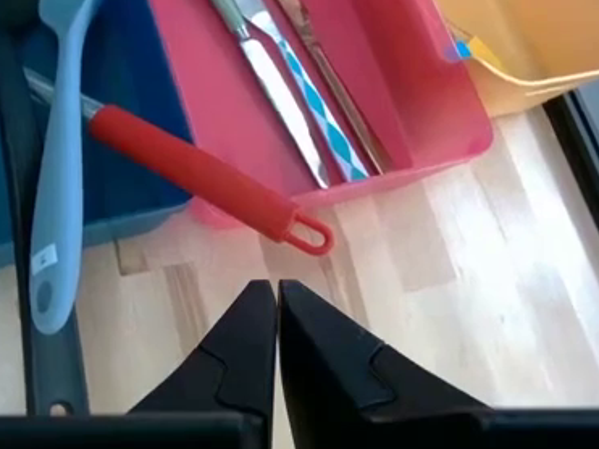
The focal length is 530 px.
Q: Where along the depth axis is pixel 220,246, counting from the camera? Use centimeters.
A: about 31.7 centimeters
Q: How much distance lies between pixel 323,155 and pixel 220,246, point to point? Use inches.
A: about 3.7 inches
